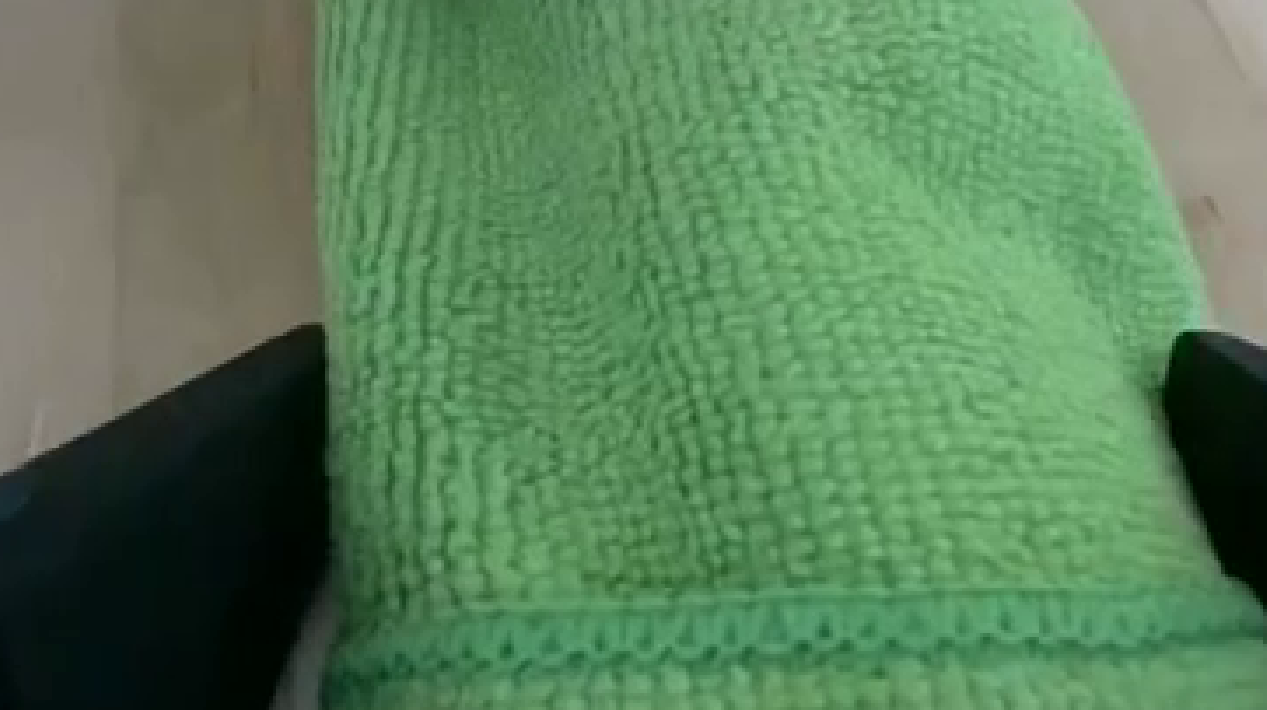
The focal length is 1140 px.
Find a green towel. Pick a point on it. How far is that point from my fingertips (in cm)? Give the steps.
Where the fingertips would meet: at (756, 402), depth: about 10.9 cm
Green towel: at (782, 582), depth: about 8.2 cm
Forward = object depth - fingertip depth = 8.2 - 10.9 = -2.7 cm
Right of the fingertips: about -0.1 cm
Down from the fingertips: about 0.9 cm
Straight-line distance = sqrt(forward^2 + right^2 + down^2) = sqrt((-2.7)^2 + (-0.1)^2 + 0.9^2) = 2.8 cm
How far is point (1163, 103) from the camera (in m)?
0.142
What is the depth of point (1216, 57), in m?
0.148
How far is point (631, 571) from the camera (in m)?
0.085
